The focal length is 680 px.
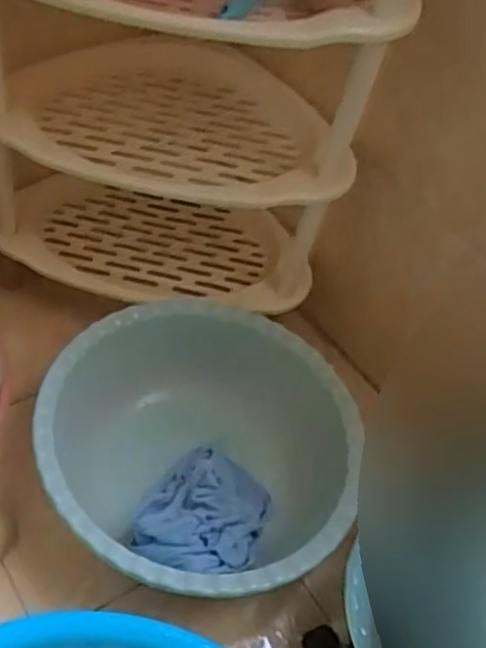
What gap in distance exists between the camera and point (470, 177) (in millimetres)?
820

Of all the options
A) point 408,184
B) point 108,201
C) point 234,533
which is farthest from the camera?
point 108,201

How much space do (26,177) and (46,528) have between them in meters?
0.517

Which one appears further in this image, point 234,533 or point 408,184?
point 408,184

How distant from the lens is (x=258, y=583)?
67.6 cm

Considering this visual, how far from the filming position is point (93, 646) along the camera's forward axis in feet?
1.887

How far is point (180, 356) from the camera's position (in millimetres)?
885

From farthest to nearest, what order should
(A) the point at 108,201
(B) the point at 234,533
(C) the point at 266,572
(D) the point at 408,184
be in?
(A) the point at 108,201
(D) the point at 408,184
(B) the point at 234,533
(C) the point at 266,572

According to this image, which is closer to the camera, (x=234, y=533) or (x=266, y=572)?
(x=266, y=572)

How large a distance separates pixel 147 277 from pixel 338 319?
0.306 m

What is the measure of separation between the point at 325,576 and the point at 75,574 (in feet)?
0.968

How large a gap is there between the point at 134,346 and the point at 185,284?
0.150 metres

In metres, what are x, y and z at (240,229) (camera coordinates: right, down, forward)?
(-0.011, -0.147, 1.078)

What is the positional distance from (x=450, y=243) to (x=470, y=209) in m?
0.054

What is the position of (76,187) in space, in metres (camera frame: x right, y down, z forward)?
(-0.259, -0.209, 1.016)

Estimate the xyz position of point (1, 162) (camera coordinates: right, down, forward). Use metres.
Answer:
(-0.352, -0.233, 0.941)

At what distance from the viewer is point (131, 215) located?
104.6 cm

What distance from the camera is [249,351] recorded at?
2.855 feet

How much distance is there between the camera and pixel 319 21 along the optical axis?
0.664 meters

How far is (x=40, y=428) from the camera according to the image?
72.3cm

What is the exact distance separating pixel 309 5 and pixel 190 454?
21.22 inches

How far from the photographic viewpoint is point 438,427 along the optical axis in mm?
905
